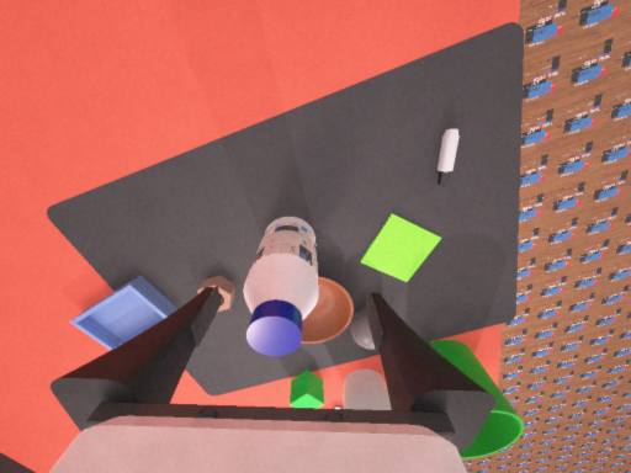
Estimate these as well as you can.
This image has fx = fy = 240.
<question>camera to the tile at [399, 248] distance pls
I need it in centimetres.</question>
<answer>24.0cm.</answer>
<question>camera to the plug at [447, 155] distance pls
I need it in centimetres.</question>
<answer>19.3cm.</answer>
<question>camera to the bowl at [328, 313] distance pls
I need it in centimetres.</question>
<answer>27.0cm.</answer>
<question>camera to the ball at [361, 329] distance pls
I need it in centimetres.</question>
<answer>24.3cm.</answer>
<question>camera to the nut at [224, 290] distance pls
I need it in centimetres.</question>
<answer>24.0cm.</answer>
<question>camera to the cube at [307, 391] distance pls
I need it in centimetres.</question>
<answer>29.4cm.</answer>
